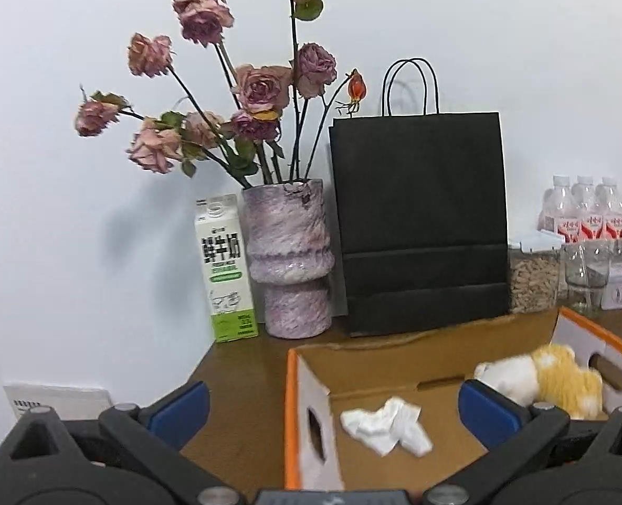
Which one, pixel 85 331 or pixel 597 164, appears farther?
pixel 85 331

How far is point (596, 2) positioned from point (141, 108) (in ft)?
3.132

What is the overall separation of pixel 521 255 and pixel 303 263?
0.340 m

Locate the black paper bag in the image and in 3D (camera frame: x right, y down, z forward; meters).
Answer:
(420, 219), at (0.159, -0.049, 0.557)

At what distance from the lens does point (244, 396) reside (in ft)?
1.473

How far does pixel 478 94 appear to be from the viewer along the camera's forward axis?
2.004ft

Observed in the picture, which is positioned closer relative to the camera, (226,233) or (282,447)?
(282,447)

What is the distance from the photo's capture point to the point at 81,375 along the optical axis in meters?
0.794

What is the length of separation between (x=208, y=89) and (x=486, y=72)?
0.498 meters

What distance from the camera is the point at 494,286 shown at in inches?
22.02

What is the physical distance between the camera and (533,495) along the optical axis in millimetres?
49

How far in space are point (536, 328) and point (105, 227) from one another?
0.768 meters

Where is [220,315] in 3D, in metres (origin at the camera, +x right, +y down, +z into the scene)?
(-0.147, 0.101, 0.618)

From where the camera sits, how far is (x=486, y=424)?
105 mm

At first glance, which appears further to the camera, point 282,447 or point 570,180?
point 570,180

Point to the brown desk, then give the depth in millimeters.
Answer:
(244, 377), 500 millimeters

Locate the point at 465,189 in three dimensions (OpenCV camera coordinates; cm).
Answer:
(22.4, -9.6, 53.8)

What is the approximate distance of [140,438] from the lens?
7.5cm

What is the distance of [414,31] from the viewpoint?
599 millimetres
